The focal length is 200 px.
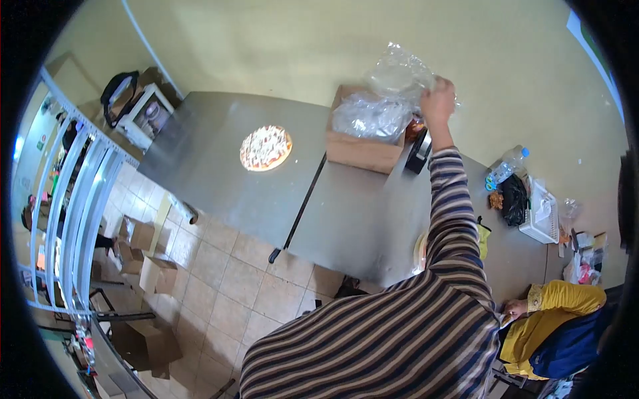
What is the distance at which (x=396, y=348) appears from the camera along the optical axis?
168mm

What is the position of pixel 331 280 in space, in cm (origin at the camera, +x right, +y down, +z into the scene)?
(5.0, 50.0, 123.3)

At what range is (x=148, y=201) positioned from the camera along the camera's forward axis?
144.3 cm

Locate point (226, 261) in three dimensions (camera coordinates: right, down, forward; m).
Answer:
(-0.693, 0.431, 1.305)

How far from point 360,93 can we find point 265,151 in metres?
0.390

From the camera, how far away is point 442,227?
0.303 meters

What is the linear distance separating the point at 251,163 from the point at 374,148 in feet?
1.372

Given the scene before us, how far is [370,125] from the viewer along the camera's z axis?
536 millimetres

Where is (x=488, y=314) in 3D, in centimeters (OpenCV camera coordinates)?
(17.4, 11.9, 13.6)

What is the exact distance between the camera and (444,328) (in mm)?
149

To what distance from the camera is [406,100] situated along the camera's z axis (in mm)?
569

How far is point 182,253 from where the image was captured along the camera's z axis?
1.309 meters

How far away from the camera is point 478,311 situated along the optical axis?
0.143 meters

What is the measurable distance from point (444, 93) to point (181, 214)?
5.743ft

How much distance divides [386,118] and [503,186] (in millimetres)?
659

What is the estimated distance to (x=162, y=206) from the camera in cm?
143.8
